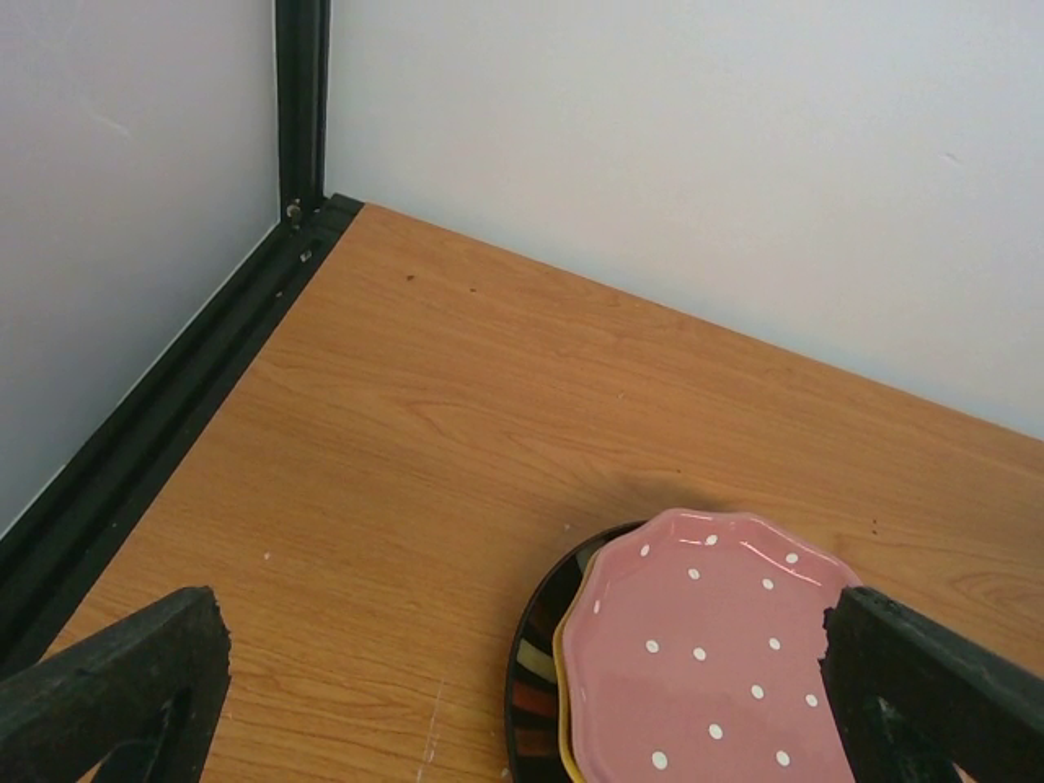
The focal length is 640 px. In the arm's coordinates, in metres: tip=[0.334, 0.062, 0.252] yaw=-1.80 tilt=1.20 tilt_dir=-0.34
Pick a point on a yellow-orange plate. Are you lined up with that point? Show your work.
Yellow-orange plate: pixel (561, 690)
Going straight down, the gripper lands: below the image
Gap right in the image ≈ 0.073 m
Gap up in the image ≈ 0.061 m
Image right, in the arm's axes = (cos(yaw), sin(yaw)) = (cos(-1.80), sin(-1.80)) = (-0.227, -0.974)
Image up, in the arm's axes = (-sin(yaw), cos(yaw)) = (0.974, -0.227)
Move = gap right × image right + gap up × image up = 0.073 × (-0.227, -0.974) + 0.061 × (0.974, -0.227) = (0.043, -0.085) m
New position = tip + move = (0.334, 0.062) + (0.043, -0.085) = (0.377, -0.023) m
Distance to move = √(0.043² + (-0.085)²) = 0.095 m
Lined up (within 0.02 m)? 0.095 ≥ 0.02, so no
